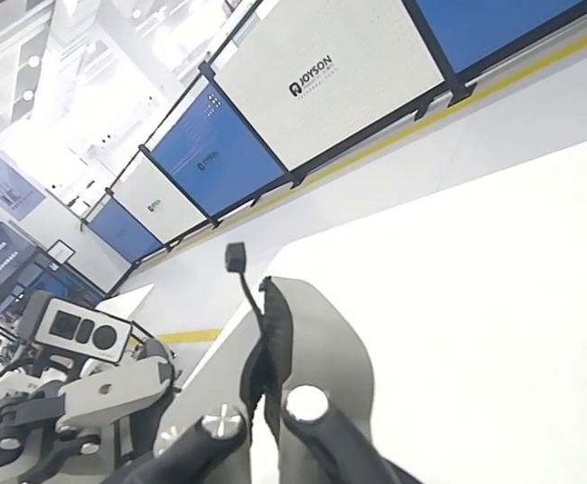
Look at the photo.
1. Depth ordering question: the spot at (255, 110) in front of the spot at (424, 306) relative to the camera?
No.
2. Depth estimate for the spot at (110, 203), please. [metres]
The camera is 4.72 m from the spot at (110, 203).
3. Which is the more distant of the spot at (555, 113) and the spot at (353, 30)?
The farther one is the spot at (353, 30).
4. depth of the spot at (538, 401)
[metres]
Roughly 0.26 m.
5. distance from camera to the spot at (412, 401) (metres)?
The camera is 0.32 m from the spot at (412, 401).
